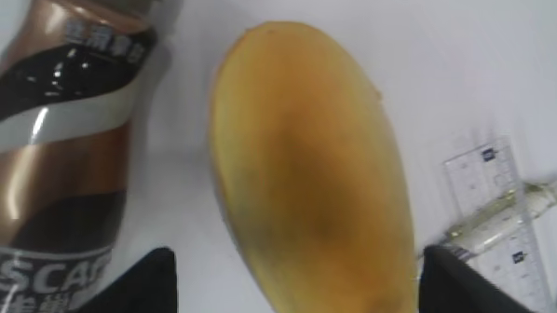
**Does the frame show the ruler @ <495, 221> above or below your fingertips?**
The ruler @ <495, 221> appears above the fingertips in the frame.

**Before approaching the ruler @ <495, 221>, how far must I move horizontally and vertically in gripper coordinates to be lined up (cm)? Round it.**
To line the gripper up with the ruler @ <495, 221> in its own frame, it should move 8 centimetres to the right and 2 centimetres down.

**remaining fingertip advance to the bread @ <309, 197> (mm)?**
Still 10 millimetres.

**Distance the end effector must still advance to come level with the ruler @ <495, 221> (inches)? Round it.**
That'd be 3 inches.

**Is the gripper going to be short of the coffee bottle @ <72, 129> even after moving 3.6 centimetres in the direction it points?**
no

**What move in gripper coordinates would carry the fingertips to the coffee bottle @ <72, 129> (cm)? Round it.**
It's 6 centimetres to the left, 4 centimetres up and 2 centimetres forward.

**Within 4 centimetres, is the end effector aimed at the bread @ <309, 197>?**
yes

